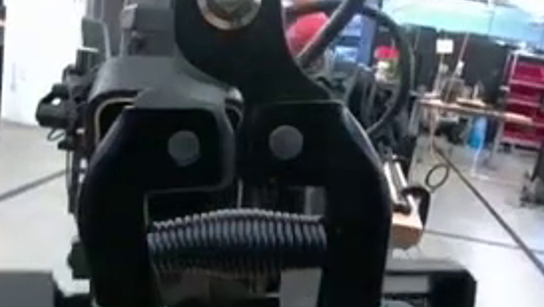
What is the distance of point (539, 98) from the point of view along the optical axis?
19.791 ft

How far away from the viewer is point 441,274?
0.599 feet

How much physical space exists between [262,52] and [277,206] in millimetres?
25

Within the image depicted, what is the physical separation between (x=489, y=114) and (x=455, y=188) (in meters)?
0.750

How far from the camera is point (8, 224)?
365.9cm

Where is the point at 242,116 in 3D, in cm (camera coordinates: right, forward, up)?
(-0.4, 10.0, 0.5)

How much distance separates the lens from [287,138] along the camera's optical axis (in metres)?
0.098

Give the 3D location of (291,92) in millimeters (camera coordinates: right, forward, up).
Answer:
(3, 99, 9)

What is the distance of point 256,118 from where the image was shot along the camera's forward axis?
0.325 ft

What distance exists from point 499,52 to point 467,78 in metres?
0.363

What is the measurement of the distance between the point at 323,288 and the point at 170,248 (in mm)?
25

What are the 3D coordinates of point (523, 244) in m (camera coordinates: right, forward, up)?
(1.923, 4.831, -0.694)

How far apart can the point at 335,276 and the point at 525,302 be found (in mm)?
3964

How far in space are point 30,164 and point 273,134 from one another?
5.099m

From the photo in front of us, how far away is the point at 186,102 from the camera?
0.100 metres

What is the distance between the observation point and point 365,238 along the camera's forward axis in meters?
0.097

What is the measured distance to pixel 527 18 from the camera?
19.429ft

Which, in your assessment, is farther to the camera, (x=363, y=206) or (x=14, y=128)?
(x=14, y=128)

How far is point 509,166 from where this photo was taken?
6170 mm

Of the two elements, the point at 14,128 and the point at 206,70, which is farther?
the point at 14,128
